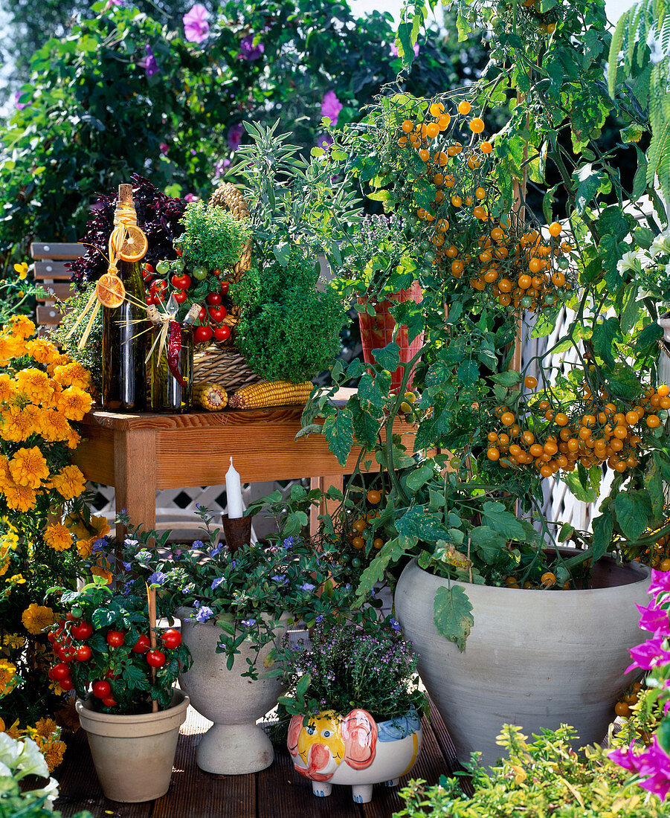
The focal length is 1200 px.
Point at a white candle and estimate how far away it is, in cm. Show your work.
Location: (234, 493)
Edges: (230, 457), (236, 518)
Apparent span = √((236 - 230)² + (518 - 457)²) = 61 px
Real span ≈ 8.7 cm
Depth = focal length × real span / apparent span = 1200 × 8.7 / 61 = 171.1 cm
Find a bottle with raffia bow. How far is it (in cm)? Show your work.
Location: (125, 314)
Edges: (123, 410), (129, 185)
Apparent span = √((129 - 123)² + (410 - 185)²) = 225 px
Real span ≈ 33.5 cm
Depth = focal length × real span / apparent span = 1200 × 33.5 / 225 = 178.7 cm
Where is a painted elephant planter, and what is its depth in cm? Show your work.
Location: (354, 751)
Edges: (288, 751), (419, 747)
Apparent span = √((419 - 288)² + (751 - 747)²) = 131 px
Real span ≈ 16.5 cm
Depth = focal length × real span / apparent span = 1200 × 16.5 / 131 = 151.1 cm
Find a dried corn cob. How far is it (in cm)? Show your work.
Location: (270, 394)
Edges: (230, 399), (311, 390)
Apparent span = √((311 - 230)² + (399 - 390)²) = 81 px
Real span ≈ 12.4 cm
Depth = focal length × real span / apparent span = 1200 × 12.4 / 81 = 183.7 cm
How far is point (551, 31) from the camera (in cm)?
161.1
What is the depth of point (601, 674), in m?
1.50
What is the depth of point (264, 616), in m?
1.59
